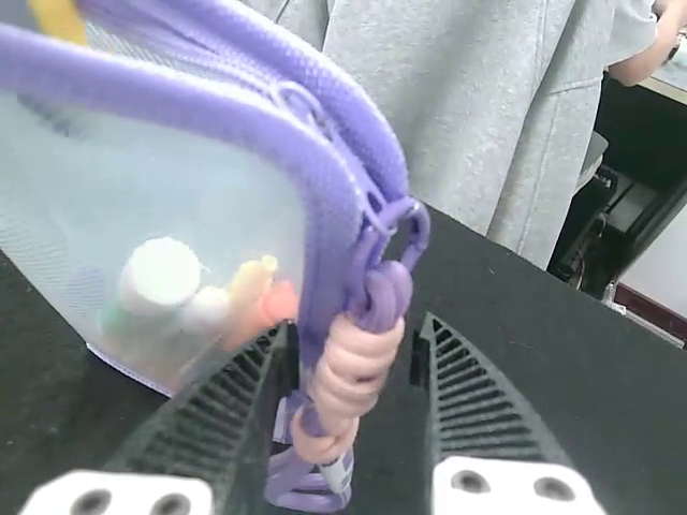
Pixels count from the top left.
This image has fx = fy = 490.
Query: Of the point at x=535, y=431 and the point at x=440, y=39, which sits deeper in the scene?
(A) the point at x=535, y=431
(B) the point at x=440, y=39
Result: (B)
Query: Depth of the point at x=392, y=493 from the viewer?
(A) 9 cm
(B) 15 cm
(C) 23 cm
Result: (C)
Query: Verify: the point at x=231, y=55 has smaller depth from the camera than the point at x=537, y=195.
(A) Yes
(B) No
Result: (A)
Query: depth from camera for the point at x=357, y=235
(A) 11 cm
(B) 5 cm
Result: (A)
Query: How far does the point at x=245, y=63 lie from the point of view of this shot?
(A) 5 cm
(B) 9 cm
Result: (B)
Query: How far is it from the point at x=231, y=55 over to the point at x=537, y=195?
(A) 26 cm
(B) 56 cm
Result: (B)
